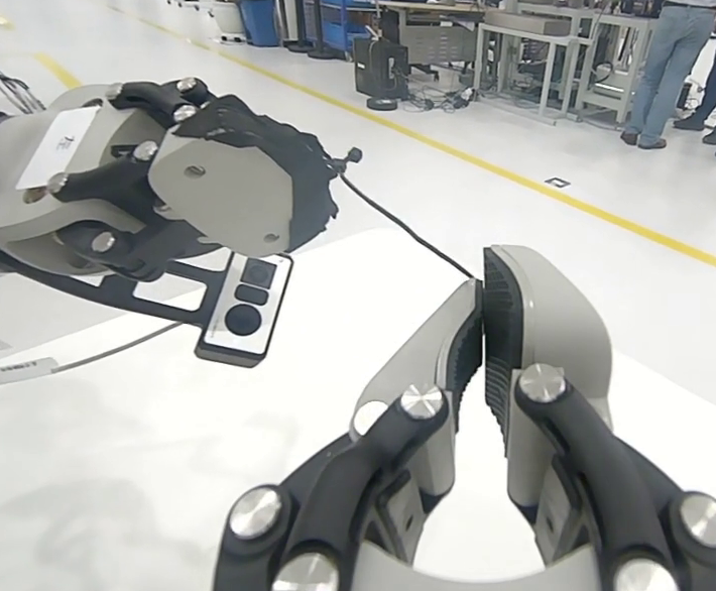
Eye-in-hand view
I'd like the distance from the camera to point 586,21. Give it in cm. Just the number.
344.1

Depth to point 677,20, please. Give it in cm. Just the number.
250.5

How far does point 3,477 lie from the point of view of this shot? Give it in cm. Just the number.
39.6

Estimate how far point 505,539 lies from point 302,68 in the physical scene. Give it in cm. Just the number.
489.1

